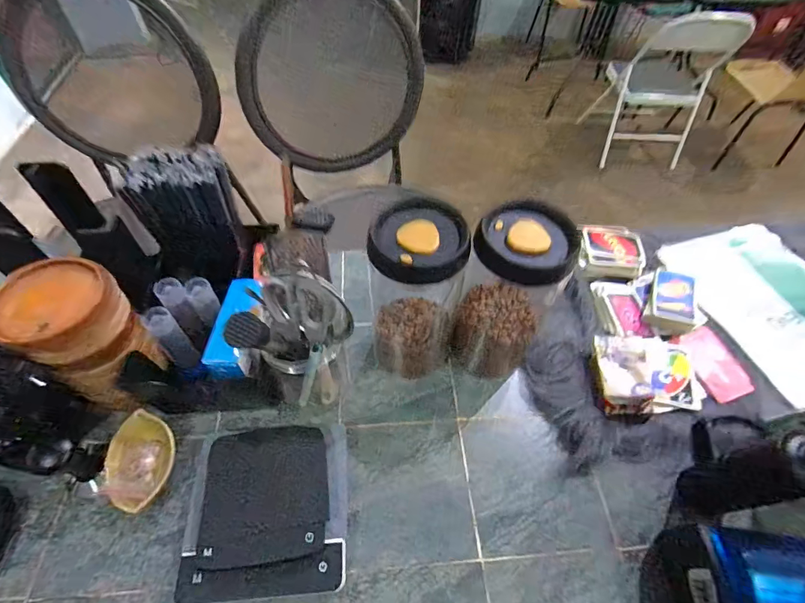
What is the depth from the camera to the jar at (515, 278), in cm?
47.0
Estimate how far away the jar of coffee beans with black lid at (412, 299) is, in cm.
47.0
